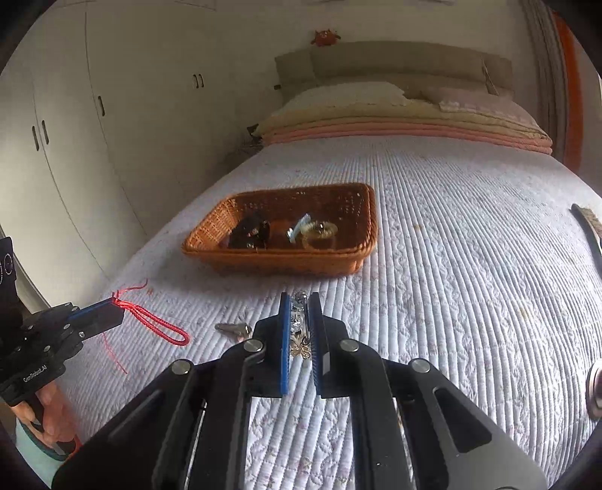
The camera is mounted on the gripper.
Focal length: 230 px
Question: Relative to the camera, is the point at (485, 151) nearer than the point at (101, 263)?
a) No
b) Yes
Answer: b)

Question: depth from camera for the point at (343, 371)
a) 7 cm
b) 10 cm
c) 20 cm
d) 14 cm
Answer: a)

Question: Are the camera and the point at (264, 258) separated by more than 10 cm?
a) No
b) Yes
Answer: b)

Question: How far does the point at (246, 211) lie from the point of view of this shot?
a) 151 cm
b) 45 cm
c) 83 cm
Answer: b)

Question: How far does the point at (344, 219) lie from the point of view of this shot?
a) 28 cm
b) 19 cm
c) 40 cm
Answer: c)

Question: I want to know how far the point at (264, 258) is from the point at (101, 263).
a) 111 cm
b) 237 cm
c) 52 cm
Answer: a)

Question: What is the distance between the camera and the point at (320, 241)?
a) 3 cm
b) 15 cm
c) 33 cm
d) 7 cm
Answer: c)

